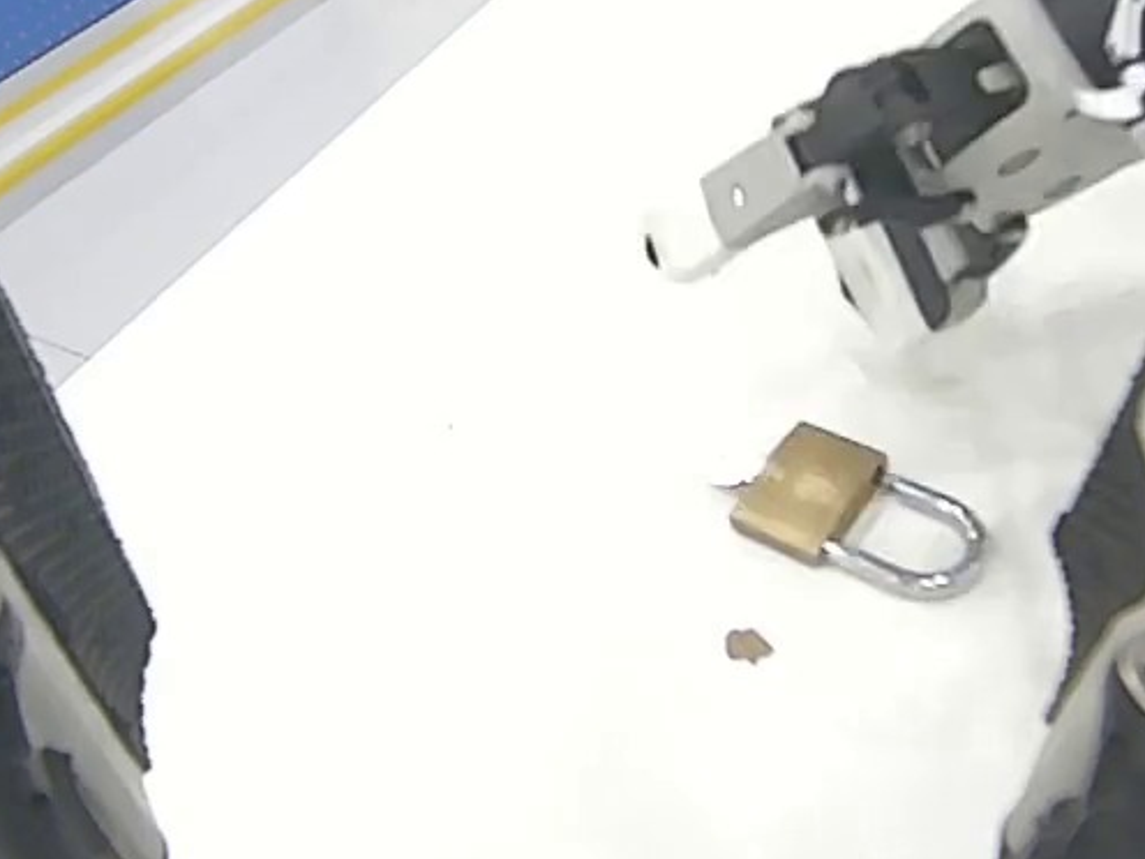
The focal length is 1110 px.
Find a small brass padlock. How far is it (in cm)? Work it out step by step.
Position in the image: (822, 479)
Edge pixels: (760, 471), (979, 565)
Size in pixels = sqrt((979 - 760)**2 + (565 - 471)**2) = 238 px
Physical size ~ 7.2 cm
Depth = focal length * physical size / size in pixels = 1110 * 7.2 / 238 = 33.6 cm
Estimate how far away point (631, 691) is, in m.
0.321
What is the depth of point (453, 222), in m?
0.534
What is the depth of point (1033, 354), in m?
0.385
